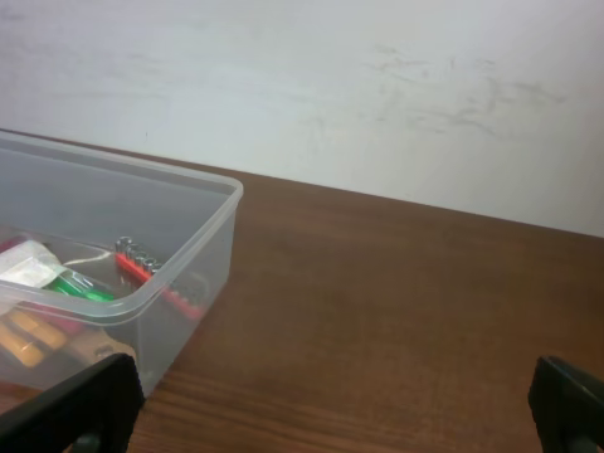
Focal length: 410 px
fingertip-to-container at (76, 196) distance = 393 mm
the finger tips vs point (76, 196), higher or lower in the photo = lower
